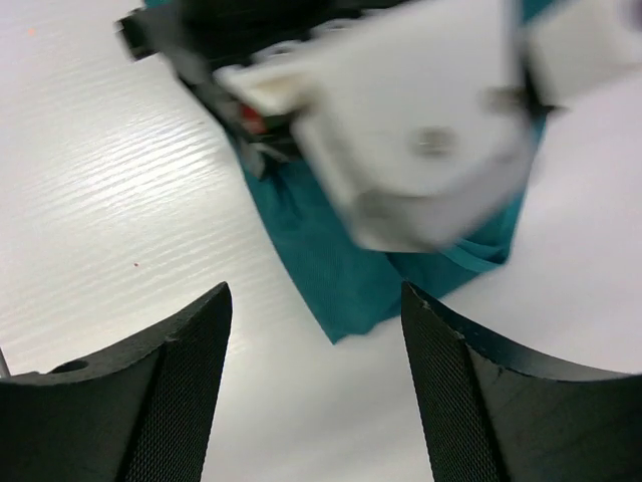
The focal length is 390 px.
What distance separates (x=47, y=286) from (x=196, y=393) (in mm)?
184

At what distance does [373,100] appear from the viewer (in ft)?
0.271

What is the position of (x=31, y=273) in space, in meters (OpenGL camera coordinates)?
(-0.174, -0.019, -0.234)

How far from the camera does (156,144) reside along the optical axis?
0.243 metres

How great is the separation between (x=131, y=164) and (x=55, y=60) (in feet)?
0.260

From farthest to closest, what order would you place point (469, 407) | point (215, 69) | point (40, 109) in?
1. point (40, 109)
2. point (215, 69)
3. point (469, 407)

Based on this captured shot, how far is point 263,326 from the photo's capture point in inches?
9.61

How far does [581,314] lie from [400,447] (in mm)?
149

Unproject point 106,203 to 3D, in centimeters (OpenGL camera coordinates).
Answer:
(-13.0, 2.4, -23.9)

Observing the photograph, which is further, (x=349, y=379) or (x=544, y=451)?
(x=349, y=379)

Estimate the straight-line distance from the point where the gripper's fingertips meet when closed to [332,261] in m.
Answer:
0.096

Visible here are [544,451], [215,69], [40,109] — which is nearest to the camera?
[544,451]

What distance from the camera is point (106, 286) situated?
23.8 cm

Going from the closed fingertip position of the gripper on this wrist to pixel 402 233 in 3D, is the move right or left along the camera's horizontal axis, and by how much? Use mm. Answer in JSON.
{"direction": "right", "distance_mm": 22}

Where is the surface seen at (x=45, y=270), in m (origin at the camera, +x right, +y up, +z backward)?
(-0.166, -0.017, -0.235)

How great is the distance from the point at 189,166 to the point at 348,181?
0.581 ft

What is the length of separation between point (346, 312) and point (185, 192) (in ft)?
0.410

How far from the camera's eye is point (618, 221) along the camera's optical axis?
0.264m

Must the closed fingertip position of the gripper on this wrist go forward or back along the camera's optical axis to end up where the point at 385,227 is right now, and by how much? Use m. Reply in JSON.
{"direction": "back", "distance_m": 0.053}

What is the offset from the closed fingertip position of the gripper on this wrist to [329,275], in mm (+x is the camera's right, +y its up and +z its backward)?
(8, 0, -95)

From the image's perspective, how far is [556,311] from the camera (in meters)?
0.259

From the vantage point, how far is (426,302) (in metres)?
0.124

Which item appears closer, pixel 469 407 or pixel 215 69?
pixel 469 407

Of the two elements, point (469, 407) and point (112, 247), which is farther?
point (112, 247)

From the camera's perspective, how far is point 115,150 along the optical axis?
24.1 cm

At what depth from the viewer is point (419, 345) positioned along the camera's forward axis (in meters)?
0.123

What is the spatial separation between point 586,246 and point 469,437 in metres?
0.235
